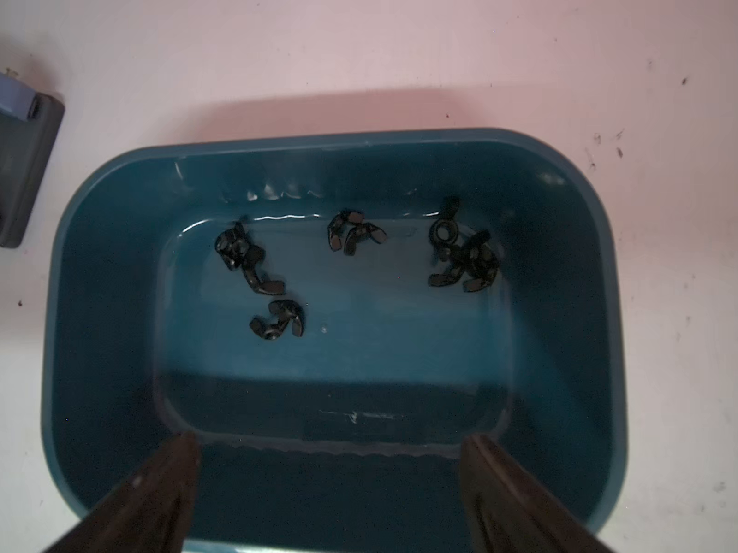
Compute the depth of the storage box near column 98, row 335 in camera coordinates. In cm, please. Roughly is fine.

Around 15 cm.

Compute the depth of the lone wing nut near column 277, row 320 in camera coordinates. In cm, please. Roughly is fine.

Around 19 cm.

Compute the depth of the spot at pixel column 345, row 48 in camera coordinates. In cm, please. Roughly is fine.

Around 21 cm.

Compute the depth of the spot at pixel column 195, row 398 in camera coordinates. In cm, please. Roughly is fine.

Around 19 cm.

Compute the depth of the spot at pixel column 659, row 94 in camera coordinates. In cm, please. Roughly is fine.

Around 21 cm.

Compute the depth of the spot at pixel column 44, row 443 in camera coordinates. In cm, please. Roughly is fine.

Around 13 cm.

